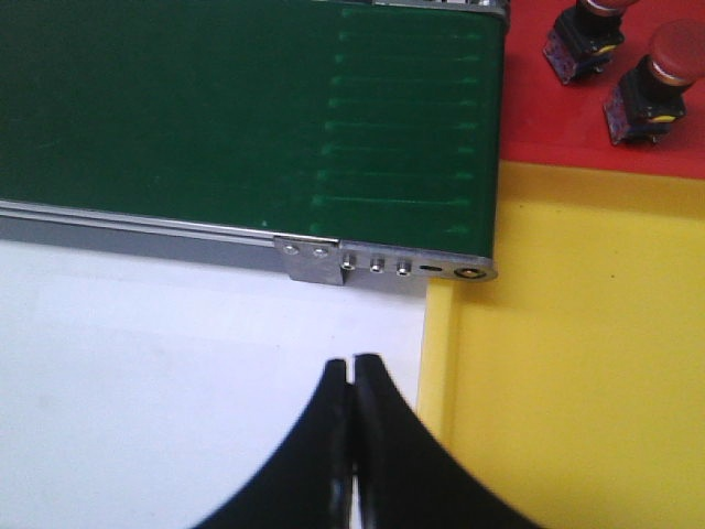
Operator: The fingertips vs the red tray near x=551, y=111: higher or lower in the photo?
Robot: Lower.
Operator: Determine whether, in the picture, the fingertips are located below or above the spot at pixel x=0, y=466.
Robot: Above.
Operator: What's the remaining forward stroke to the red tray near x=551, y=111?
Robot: 28.3 cm.
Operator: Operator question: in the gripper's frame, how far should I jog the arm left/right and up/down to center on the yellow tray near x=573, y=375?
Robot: Right by 12.3 cm, then down by 10.3 cm.
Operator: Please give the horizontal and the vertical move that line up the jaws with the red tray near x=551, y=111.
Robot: Right by 13.2 cm, then up by 3.0 cm.
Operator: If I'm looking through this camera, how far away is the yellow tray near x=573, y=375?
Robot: 31.0 cm.
